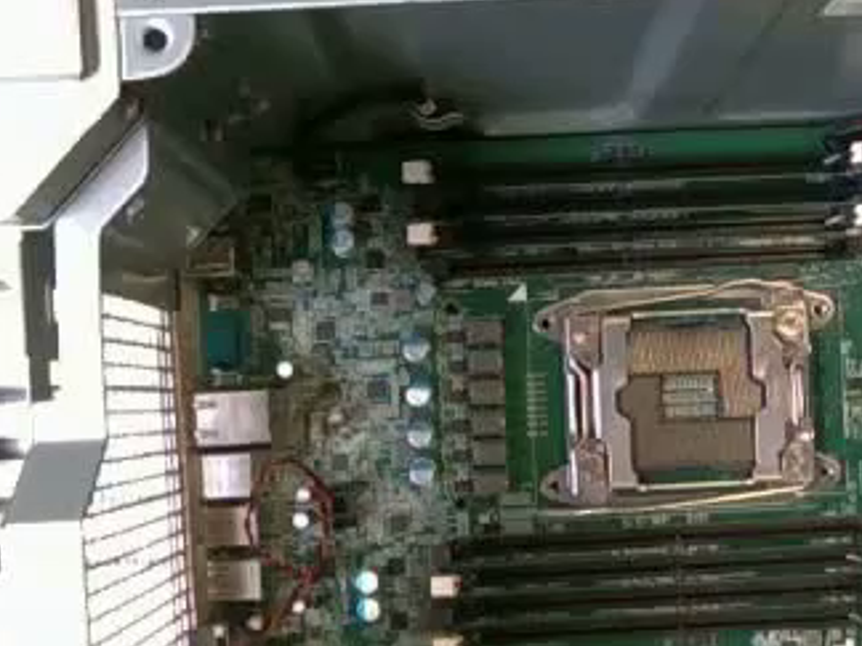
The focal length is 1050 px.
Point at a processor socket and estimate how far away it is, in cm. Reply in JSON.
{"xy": [685, 378], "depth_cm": 35.7}
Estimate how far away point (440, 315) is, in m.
0.359
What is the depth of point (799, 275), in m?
0.357
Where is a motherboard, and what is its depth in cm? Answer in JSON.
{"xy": [645, 418], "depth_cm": 35.7}
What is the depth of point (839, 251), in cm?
35.4
